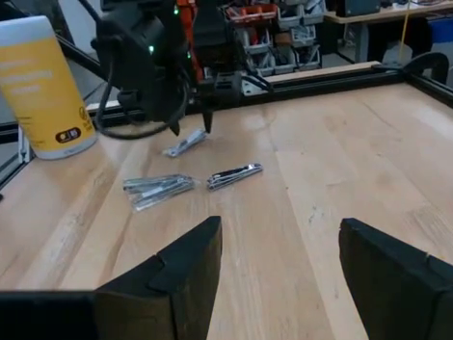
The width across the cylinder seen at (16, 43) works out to ten centimetres.
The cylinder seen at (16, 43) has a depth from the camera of forty-four centimetres.
